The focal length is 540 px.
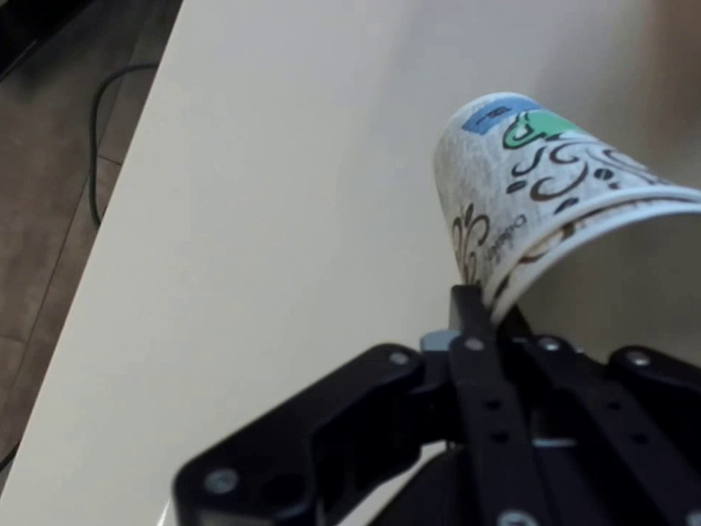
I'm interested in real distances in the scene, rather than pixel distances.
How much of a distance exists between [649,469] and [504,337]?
6.7cm

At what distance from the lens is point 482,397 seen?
0.320ft

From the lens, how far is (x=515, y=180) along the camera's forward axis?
162 millimetres

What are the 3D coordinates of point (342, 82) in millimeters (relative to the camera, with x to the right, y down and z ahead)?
(-5, -116, 345)

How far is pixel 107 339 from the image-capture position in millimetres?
374

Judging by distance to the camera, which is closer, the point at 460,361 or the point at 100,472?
the point at 460,361

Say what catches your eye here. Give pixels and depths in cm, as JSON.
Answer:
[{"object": "stacked paper cups", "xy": [553, 174], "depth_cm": 15.3}]

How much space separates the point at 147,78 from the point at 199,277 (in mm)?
910

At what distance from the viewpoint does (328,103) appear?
0.348 m

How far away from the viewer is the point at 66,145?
45.52 inches

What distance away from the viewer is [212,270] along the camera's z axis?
0.369 metres

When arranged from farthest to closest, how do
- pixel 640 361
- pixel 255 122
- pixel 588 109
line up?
pixel 588 109, pixel 255 122, pixel 640 361

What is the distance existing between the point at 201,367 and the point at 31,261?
102.3 centimetres

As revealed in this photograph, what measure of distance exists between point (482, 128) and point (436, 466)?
0.141 meters

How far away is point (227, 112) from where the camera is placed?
13.46 inches

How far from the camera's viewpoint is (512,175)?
0.165 meters

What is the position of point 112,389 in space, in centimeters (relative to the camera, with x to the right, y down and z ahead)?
(-16.6, 8.8, 38.5)

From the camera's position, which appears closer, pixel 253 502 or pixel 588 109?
pixel 253 502
